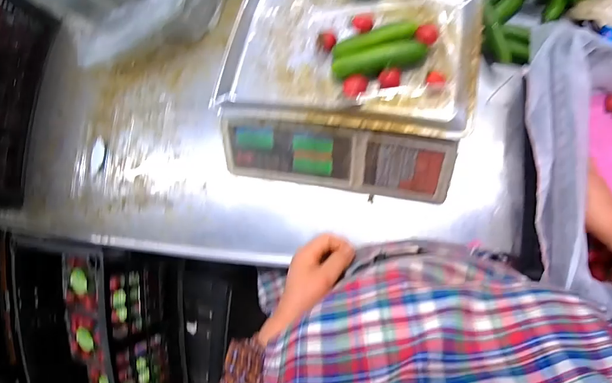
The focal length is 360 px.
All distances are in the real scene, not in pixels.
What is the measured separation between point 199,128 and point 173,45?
18.4cm

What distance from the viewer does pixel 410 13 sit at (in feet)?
1.42

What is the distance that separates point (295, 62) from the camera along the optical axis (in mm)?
460

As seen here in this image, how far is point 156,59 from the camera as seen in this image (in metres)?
0.62

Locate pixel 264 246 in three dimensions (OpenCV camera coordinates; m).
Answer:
(-0.065, 0.081, 0.548)

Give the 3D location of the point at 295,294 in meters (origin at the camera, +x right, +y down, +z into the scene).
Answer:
(-0.015, 0.115, 0.402)

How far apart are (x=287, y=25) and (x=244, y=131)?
15.6cm

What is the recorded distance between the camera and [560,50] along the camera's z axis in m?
0.34

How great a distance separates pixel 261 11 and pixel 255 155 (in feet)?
0.69

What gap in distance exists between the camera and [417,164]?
45.3 cm

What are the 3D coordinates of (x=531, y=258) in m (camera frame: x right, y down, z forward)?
(0.326, 0.095, 0.448)

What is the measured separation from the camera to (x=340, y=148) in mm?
473

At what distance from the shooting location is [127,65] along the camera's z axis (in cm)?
62.5

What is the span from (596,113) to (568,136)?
0.18 metres

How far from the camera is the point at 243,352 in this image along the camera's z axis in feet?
1.25

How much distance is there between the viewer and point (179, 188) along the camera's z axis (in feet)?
1.92
